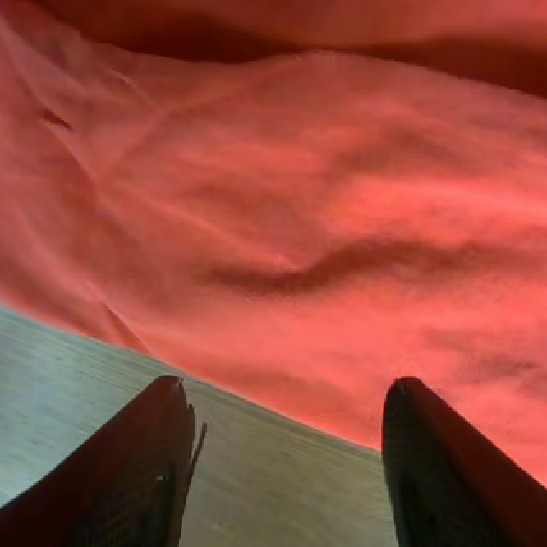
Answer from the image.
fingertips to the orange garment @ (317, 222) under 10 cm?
Yes
